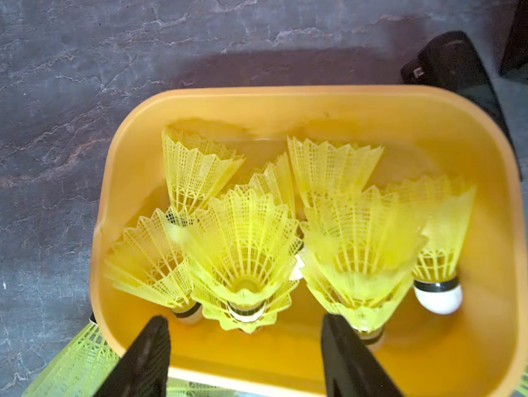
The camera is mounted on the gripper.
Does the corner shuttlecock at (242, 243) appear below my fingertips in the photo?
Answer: No.
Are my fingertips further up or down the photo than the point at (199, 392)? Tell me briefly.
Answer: In the photo, the fingertips appear further up.
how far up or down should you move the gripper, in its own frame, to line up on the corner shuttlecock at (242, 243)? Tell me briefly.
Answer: It's 0.038m down.
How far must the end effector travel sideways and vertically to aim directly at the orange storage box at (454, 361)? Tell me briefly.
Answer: 0.120m right and 0.090m down, then it's aligned.
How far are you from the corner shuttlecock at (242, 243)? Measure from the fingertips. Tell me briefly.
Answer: About 0.091m from the corner shuttlecock at (242, 243).
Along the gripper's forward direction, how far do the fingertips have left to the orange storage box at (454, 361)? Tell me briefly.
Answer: 0.050m.
